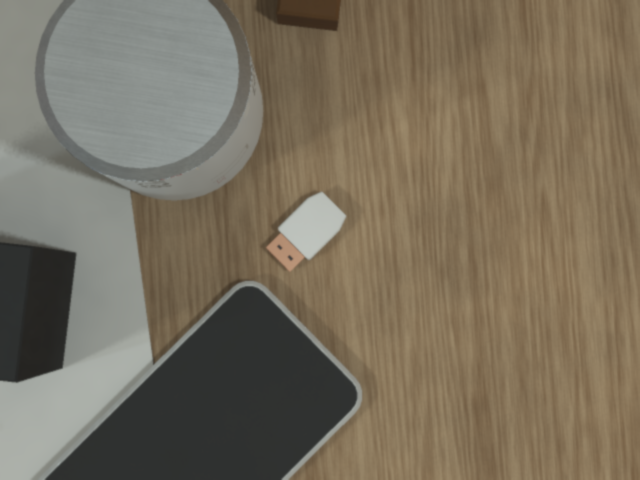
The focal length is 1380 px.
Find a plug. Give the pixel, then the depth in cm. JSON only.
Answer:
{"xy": [306, 230], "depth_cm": 56.7}

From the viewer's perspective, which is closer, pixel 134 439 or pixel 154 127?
pixel 154 127

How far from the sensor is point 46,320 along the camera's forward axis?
0.53 m

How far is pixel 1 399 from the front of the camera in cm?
57.2

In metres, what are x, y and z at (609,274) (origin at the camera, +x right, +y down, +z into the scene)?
(0.121, 0.014, 0.575)

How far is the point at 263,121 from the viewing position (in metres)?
0.58

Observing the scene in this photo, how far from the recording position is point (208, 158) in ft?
1.54

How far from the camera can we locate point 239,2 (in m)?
0.58

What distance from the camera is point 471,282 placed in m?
0.57

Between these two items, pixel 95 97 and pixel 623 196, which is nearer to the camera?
pixel 95 97

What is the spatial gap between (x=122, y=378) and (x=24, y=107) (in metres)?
0.12

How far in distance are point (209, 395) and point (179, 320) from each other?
0.113ft

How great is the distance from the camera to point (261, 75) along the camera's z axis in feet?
1.90

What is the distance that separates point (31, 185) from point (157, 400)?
10.4 cm

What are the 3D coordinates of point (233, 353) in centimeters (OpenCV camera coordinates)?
(-3.5, 4.7, 56.5)

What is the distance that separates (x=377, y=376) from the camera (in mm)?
574

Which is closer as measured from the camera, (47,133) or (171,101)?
(171,101)

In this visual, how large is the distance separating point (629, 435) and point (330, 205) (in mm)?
157
